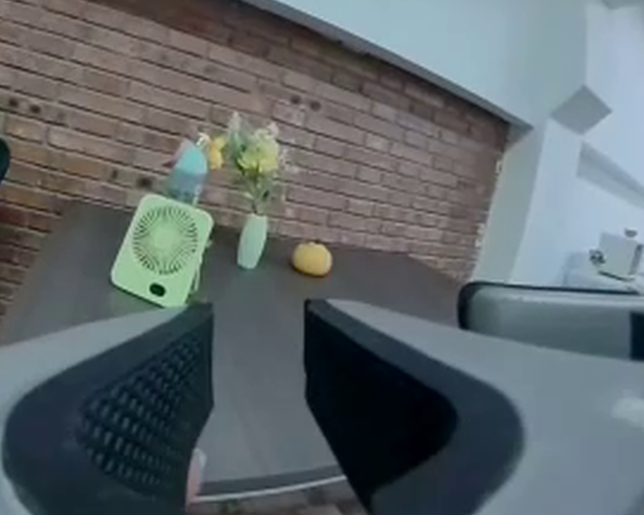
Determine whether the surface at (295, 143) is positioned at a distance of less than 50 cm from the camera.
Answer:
No
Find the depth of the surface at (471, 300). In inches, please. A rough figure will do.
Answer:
6 in
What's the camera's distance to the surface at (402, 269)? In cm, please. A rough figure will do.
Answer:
125 cm
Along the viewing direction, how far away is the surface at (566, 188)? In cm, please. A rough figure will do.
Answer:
170 cm
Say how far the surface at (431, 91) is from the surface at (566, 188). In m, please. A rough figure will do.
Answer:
0.98 m
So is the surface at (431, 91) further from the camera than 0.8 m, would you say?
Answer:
Yes
